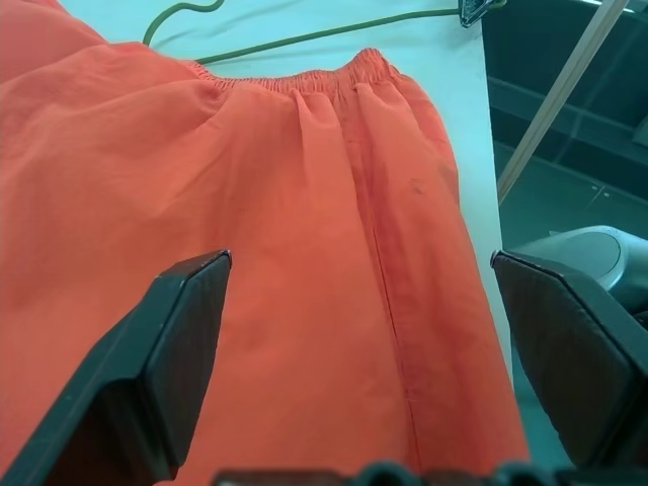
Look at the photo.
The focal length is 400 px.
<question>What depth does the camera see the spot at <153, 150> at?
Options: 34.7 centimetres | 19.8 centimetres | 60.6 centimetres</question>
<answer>19.8 centimetres</answer>
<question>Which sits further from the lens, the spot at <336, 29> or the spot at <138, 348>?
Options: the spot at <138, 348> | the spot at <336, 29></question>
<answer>the spot at <336, 29></answer>
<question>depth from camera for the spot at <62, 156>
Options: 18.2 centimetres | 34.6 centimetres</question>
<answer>18.2 centimetres</answer>
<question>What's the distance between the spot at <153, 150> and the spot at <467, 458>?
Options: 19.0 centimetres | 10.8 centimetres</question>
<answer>19.0 centimetres</answer>
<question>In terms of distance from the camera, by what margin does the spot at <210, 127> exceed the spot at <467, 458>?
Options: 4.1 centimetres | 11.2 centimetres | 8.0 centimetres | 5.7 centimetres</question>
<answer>8.0 centimetres</answer>
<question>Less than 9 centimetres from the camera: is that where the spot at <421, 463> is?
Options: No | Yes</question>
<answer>No</answer>
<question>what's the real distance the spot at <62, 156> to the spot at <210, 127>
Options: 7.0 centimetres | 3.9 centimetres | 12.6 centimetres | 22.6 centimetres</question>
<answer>7.0 centimetres</answer>
